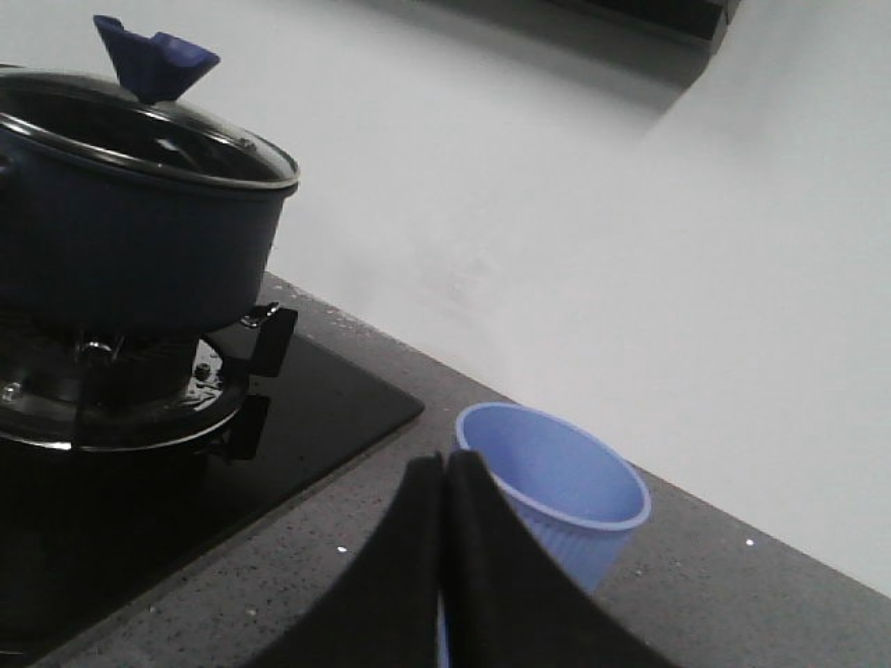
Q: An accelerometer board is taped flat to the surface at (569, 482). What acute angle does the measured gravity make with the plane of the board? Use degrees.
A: 27
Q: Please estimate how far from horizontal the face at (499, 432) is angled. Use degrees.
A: 70
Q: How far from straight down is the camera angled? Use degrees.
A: 70
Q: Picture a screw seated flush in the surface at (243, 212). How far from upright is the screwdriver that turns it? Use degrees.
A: 87
